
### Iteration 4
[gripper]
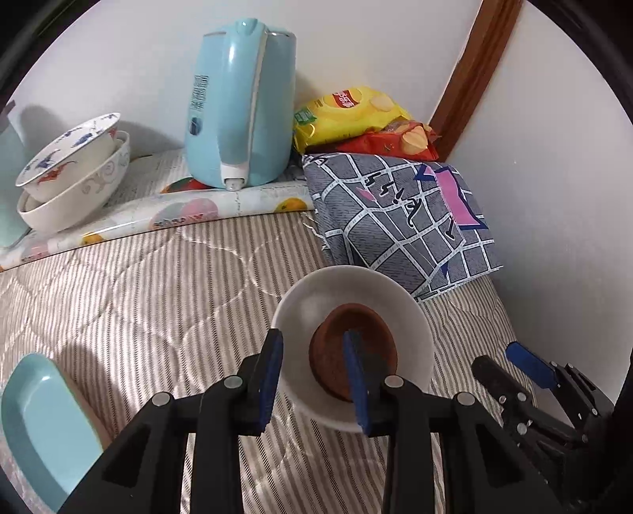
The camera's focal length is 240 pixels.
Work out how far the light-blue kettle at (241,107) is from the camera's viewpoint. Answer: approximately 6.0 in

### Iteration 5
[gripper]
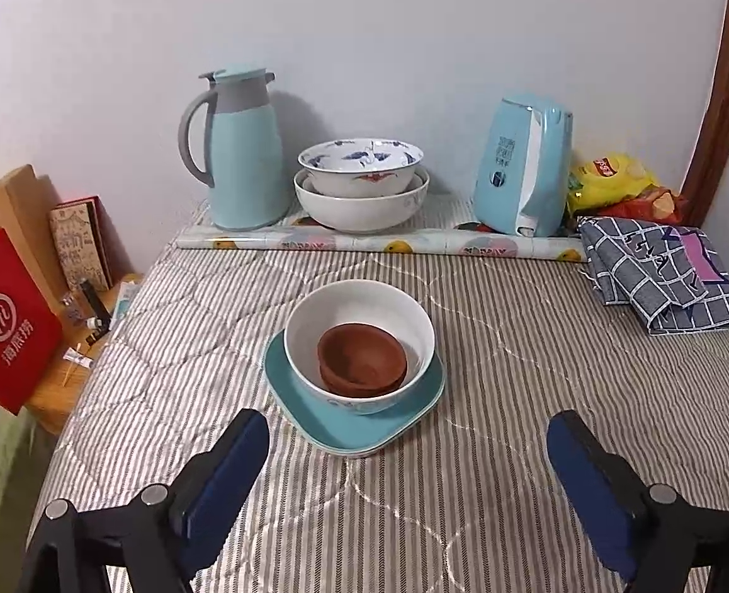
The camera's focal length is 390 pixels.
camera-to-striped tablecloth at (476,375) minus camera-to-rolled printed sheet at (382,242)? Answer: approximately -5.6 in
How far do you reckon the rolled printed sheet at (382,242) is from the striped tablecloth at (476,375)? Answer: approximately 8.9 in
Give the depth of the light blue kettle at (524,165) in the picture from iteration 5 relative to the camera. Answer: approximately 18.8 in
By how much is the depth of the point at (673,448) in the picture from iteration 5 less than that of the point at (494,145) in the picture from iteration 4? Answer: 2.1 in
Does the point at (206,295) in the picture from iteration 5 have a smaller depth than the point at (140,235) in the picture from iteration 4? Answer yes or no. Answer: no
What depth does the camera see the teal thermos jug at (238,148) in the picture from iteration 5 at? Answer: approximately 19.6 in
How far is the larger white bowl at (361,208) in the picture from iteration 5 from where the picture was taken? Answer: approximately 19.0 in
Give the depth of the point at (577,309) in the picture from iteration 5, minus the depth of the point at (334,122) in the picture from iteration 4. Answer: 5.8 in
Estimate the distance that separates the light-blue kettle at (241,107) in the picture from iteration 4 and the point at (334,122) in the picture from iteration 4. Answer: approximately 7.2 in
